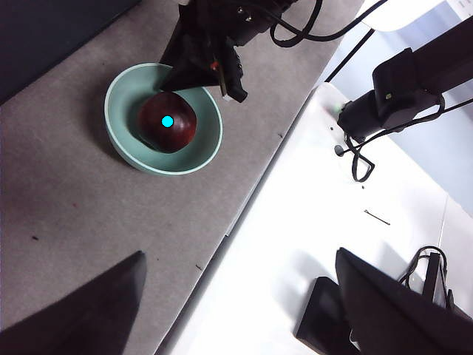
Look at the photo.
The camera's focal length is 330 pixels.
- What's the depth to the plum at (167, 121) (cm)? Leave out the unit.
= 33.4
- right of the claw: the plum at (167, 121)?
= no
